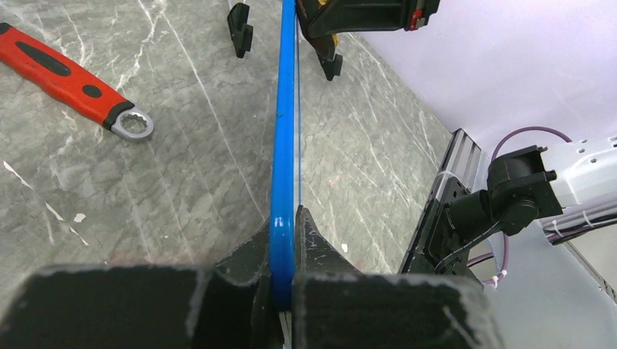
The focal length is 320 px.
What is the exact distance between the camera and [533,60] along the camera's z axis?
1.818 feet

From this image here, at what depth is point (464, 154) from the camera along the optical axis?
0.63 metres

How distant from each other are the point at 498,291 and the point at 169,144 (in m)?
0.49

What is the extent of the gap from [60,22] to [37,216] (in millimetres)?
191

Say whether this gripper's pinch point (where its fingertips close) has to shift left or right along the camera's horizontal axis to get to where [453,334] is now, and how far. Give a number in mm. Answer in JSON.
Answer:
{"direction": "right", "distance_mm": 20}

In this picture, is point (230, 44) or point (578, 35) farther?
point (578, 35)

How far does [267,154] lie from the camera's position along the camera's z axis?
35.0cm

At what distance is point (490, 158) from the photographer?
2.261 feet

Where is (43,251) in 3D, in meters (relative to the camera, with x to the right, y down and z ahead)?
(-0.175, 0.049, 0.205)

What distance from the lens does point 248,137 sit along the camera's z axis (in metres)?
0.35

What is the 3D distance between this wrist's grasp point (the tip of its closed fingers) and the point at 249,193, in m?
0.17

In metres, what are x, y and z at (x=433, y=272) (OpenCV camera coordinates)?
(0.162, 0.124, 0.403)

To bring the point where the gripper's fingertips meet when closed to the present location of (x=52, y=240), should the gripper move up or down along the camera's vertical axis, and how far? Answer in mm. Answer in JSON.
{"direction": "down", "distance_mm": 26}

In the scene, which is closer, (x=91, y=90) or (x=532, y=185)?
(x=91, y=90)

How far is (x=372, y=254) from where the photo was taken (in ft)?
1.20

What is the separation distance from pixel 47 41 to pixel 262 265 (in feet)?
1.06

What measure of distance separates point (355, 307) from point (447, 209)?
492 mm

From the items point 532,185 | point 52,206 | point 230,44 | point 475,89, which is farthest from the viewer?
point 475,89

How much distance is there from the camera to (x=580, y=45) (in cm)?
51.3

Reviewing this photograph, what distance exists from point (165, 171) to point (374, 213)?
0.821ft

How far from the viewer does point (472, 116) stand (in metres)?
0.66

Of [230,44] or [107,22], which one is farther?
[230,44]

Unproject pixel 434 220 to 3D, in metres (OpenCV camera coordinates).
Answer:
(0.185, 0.065, 0.457)

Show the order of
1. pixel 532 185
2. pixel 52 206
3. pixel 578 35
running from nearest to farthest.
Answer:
pixel 52 206 < pixel 532 185 < pixel 578 35

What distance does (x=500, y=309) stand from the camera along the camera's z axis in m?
0.45

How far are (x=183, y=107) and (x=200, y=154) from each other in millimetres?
55

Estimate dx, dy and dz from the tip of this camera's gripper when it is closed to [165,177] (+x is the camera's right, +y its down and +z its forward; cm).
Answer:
(-11.8, -1.6, 12.5)
